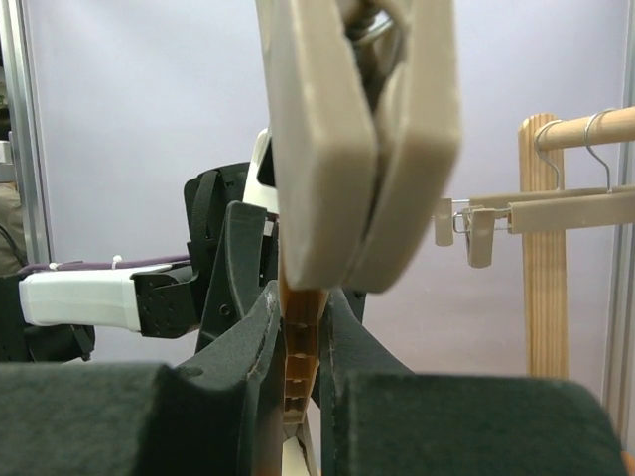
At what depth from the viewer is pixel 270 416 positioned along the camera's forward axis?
81mm

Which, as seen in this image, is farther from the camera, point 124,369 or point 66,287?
point 66,287

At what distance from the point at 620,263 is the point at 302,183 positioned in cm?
86.2

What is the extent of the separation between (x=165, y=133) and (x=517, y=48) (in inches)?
23.75

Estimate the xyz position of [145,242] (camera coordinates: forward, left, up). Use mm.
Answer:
(728, 293, -7)

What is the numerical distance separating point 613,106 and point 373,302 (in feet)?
1.754

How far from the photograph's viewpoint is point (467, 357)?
0.772 m

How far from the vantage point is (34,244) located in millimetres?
700

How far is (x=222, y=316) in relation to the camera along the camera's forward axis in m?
0.241

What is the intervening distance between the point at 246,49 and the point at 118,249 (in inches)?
15.62

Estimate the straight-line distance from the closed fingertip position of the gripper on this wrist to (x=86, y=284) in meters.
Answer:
0.333

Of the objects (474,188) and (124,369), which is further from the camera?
(474,188)

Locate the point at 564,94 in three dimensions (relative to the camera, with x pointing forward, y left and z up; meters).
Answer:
(0.713, -0.420, 0.244)

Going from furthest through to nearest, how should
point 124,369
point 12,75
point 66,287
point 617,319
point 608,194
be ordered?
point 617,319 > point 12,75 > point 66,287 > point 608,194 > point 124,369

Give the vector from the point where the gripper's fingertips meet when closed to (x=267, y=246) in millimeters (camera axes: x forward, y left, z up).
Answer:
(100, 25, 14)

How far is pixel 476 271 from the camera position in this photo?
0.750 m

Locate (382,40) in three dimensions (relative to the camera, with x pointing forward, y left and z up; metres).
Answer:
(0.061, -0.009, 0.029)

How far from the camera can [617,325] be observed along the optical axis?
2.474ft

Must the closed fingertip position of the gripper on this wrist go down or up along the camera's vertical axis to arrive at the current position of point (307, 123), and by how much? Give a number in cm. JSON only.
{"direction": "up", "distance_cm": 3.6}

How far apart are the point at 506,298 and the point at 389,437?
80.6cm

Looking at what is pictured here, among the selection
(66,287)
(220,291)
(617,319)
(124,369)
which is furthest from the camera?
(617,319)

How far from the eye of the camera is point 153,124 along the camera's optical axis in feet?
2.295

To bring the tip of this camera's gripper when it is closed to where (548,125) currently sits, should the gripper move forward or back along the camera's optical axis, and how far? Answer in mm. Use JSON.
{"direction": "forward", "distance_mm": 304}

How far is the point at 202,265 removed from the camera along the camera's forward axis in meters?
0.335

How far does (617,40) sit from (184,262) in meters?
0.786

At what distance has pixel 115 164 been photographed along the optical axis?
70.8cm
